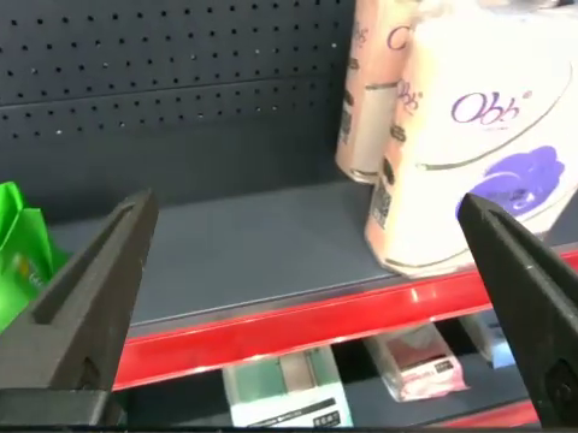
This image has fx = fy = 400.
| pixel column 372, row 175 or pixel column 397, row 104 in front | Pixel column 397, row 104. |
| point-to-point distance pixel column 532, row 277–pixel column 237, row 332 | 9.0 inches. |
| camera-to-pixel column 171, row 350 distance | 11.0 inches. |
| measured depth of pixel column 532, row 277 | 3.7 inches. |
